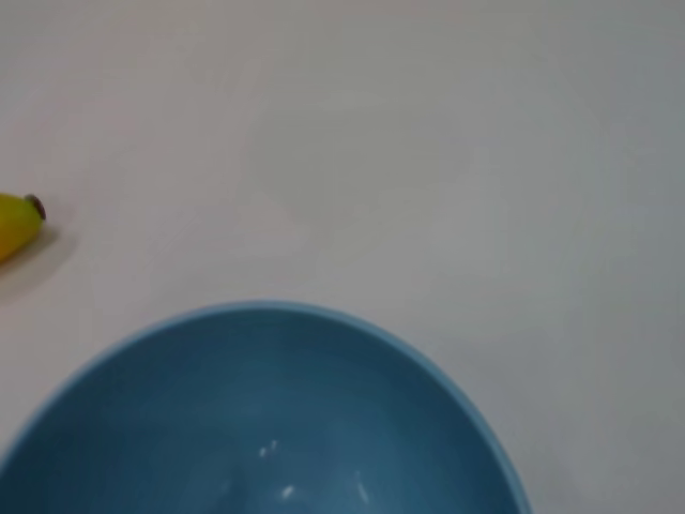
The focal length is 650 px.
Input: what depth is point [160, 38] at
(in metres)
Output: 0.381 metres.
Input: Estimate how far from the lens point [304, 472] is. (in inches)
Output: 8.9 inches.
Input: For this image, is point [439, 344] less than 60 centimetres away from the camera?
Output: Yes.
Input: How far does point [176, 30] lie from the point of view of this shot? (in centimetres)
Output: 38.3 centimetres.
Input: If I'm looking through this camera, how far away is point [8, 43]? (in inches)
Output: 15.4 inches.
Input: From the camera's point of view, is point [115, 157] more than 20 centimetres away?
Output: Yes.
